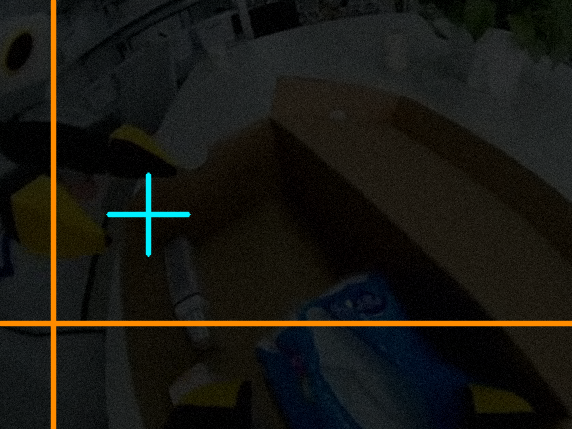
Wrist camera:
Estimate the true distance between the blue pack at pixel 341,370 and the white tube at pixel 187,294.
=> About 14.4 cm.
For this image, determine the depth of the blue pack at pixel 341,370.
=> About 11.4 cm.
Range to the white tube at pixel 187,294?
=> About 21.3 cm.
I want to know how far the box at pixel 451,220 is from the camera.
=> About 14.2 cm.
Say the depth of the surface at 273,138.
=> About 25.9 cm.
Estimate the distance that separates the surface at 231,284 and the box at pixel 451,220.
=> About 18.0 cm.
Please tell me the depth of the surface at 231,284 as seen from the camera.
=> About 24.1 cm.
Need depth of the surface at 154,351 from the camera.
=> About 14.9 cm.
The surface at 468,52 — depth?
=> About 36.6 cm.
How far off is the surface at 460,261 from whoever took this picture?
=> About 11.1 cm.
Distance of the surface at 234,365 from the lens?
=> About 18.7 cm.
